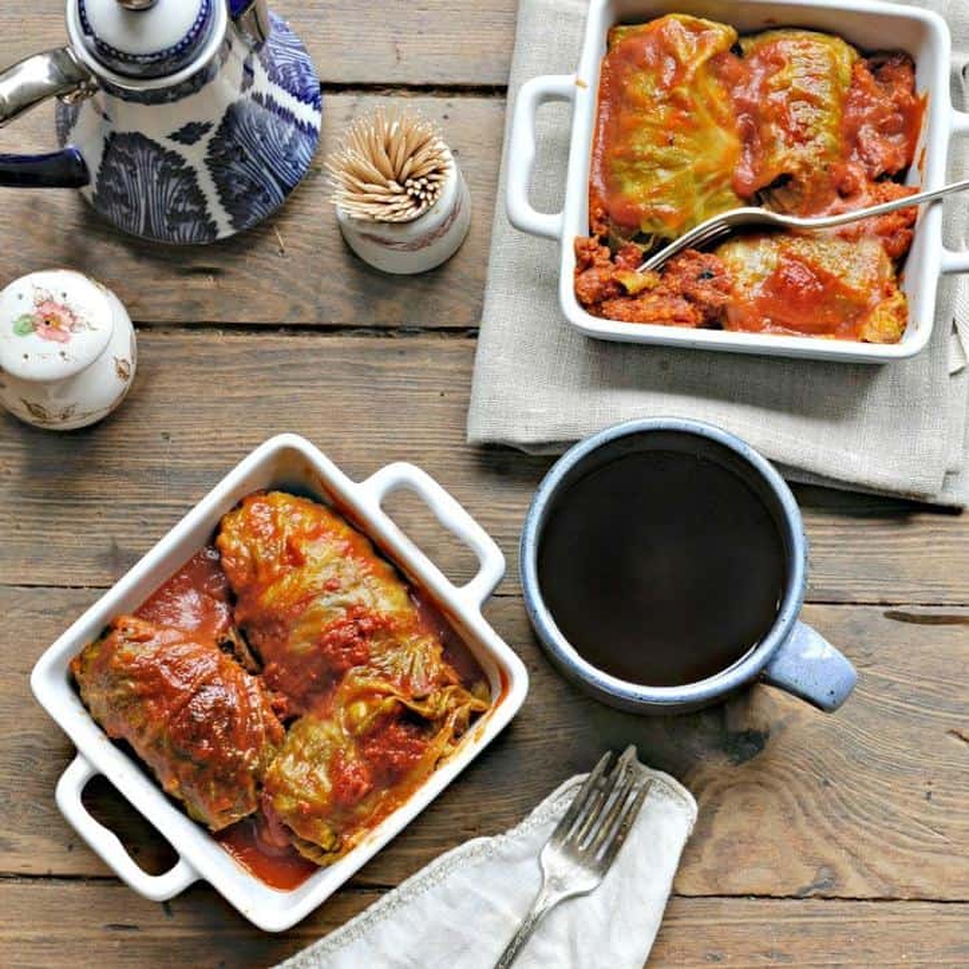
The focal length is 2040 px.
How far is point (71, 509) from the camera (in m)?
0.77
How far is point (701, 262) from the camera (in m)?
0.73
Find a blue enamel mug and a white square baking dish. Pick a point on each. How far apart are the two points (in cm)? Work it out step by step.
Blue enamel mug: at (770, 653), depth ≈ 67.2 cm
White square baking dish: at (163, 564), depth ≈ 71.9 cm
Offset across the image ≈ 20.9 cm
Depth offset = 71.9 - 67.2 = 4.7 cm
Distance = √(offset across the image² + depth offset²) = √(20.9² + 4.7²) = 21.4 cm
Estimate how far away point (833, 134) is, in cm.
73.5
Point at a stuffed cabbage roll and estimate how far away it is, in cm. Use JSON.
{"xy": [324, 601], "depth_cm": 70.9}
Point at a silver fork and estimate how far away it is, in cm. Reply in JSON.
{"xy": [586, 841], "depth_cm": 73.2}
